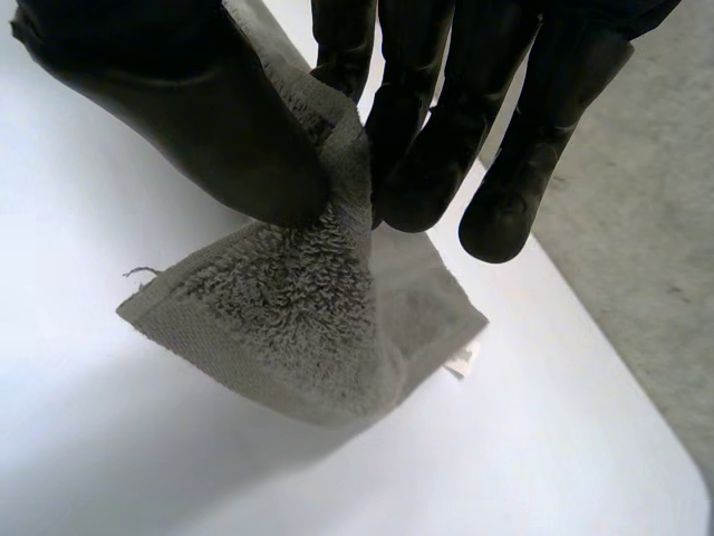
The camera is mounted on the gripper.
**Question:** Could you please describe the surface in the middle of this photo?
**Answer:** It is a smooth, plain white surface, with a mottled grey area beyond its edge.

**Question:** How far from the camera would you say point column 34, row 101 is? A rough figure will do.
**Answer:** About 32 cm.

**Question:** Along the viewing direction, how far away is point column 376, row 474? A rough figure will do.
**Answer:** 29 cm from the camera.

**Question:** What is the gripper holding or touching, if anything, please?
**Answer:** A grey terry cloth or towel

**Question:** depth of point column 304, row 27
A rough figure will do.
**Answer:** Looks like 59 cm.

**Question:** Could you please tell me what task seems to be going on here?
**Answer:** The robot hand seems to be picking up or handling a grey cloth.

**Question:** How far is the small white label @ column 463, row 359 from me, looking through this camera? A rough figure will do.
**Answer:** Around 40 cm.

